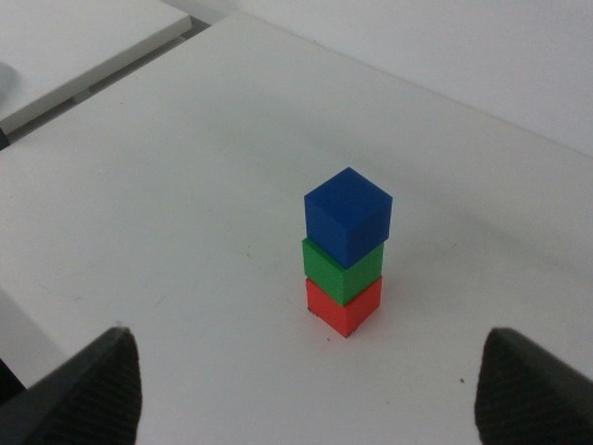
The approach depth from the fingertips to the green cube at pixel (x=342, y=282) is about 0.318 m.
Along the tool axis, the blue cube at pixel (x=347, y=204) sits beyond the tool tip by 0.312 m.
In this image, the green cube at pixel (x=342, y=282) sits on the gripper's right.
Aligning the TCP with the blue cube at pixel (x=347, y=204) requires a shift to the right.
